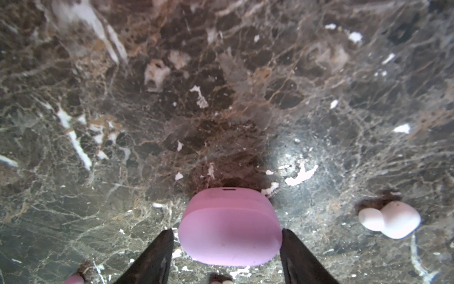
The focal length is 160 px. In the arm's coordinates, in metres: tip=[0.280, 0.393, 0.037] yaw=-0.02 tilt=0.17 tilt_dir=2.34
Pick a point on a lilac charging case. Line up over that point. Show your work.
Lilac charging case: at (229, 230)
Spot straight below the gripper: (223, 238)
Error right in the picture ≈ 0.004 m
Error up in the picture ≈ 0.016 m
Picture right, in the arm's axes = (cos(yaw), sin(yaw)) = (cos(-0.02), sin(-0.02)) = (1.000, -0.020)
Picture up, in the arm's axes = (-sin(yaw), cos(yaw)) = (0.020, 1.000)
Move = error right × picture right + error up × picture up = 0.004 × (1.000, -0.020) + 0.016 × (0.020, 1.000) = (0.004, 0.016) m
Target = tip + move = (0.280, 0.393) + (0.004, 0.016) = (0.284, 0.409) m
Distance to move = √(0.004² + 0.016²) = 0.016 m
Already lined up (within 0.02 m)? 0.016 < 0.02, so yes
